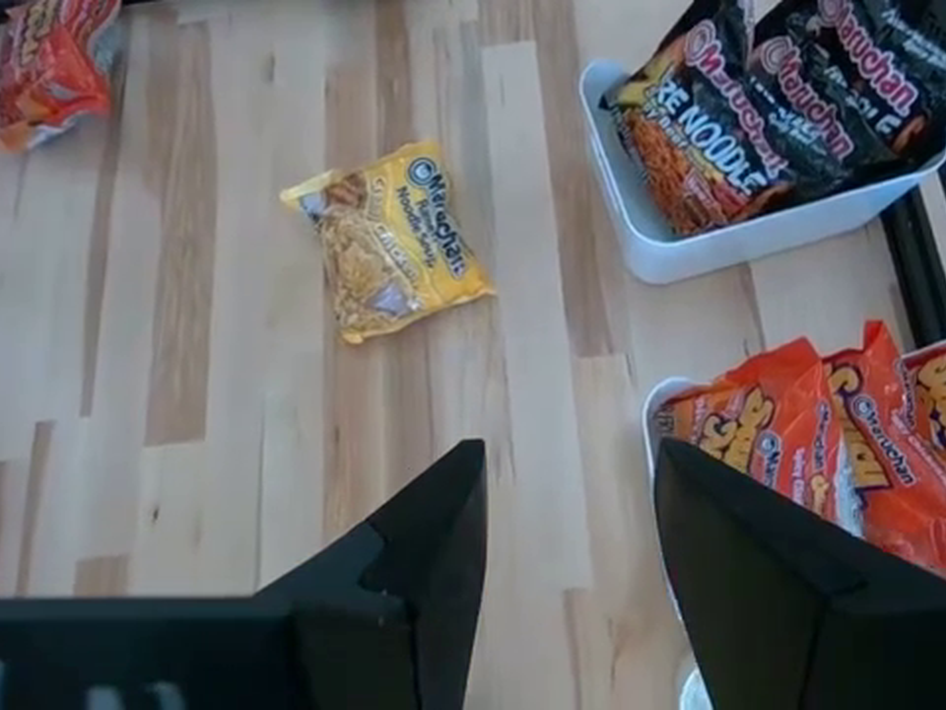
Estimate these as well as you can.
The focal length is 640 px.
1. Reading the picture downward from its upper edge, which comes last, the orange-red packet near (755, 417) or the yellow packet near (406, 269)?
the orange-red packet
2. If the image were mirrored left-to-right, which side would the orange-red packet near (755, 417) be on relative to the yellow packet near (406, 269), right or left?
left
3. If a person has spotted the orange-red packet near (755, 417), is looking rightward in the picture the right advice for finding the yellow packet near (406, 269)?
no
